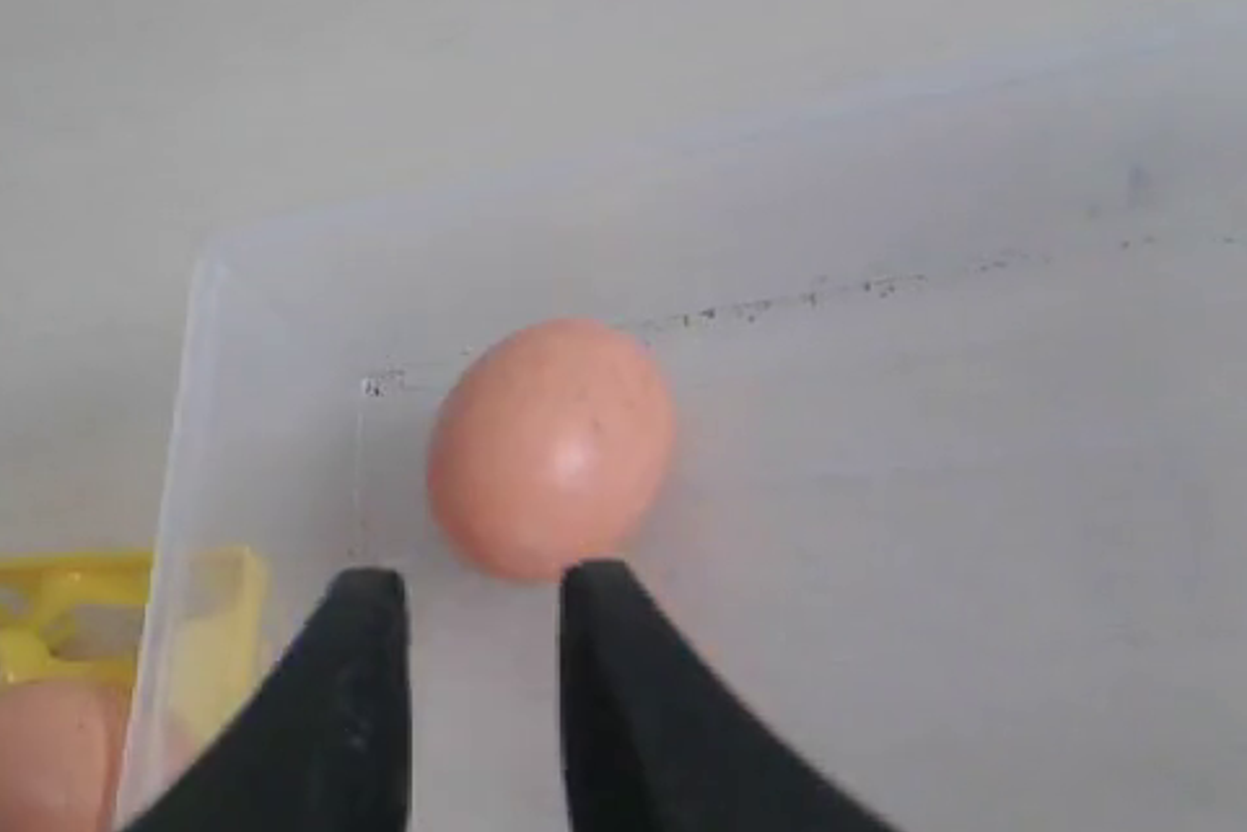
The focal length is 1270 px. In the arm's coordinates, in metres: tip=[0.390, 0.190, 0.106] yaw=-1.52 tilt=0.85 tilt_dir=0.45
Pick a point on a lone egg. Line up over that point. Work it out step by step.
Lone egg: pixel (548, 447)
Going straight down, the gripper lands at: (745, 763)
Offset right in the picture ≈ -0.024 m
Offset up in the picture ≈ 0.050 m
Picture right, in the arm's axes = (cos(yaw), sin(yaw)) = (cos(-1.52), sin(-1.52)) = (0.051, -0.999)
Picture up, in the arm's axes = (-sin(yaw), cos(yaw)) = (0.999, 0.051)
Move = offset right * picture right + offset up * picture up = -0.024 * (0.051, -0.999) + 0.050 * (0.999, 0.051) = (0.049, 0.027) m
Target = tip + move = (0.390, 0.190) + (0.049, 0.027) = (0.439, 0.217) m
Length of the move = sqrt(0.049^2 + 0.027^2) = 0.056 m
Lined up before moving (within 0.02 m)? 0.056 >= 0.02, so no
